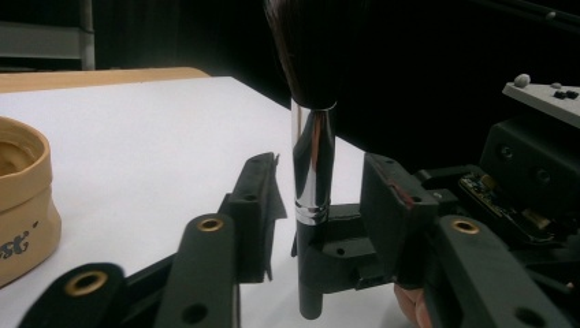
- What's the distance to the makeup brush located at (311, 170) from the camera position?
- 88 mm
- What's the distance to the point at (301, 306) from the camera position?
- 138 mm
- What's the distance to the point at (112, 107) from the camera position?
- 367 mm
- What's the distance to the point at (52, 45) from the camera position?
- 1405 mm
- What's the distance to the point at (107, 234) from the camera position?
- 219 mm
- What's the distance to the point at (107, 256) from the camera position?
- 205 mm
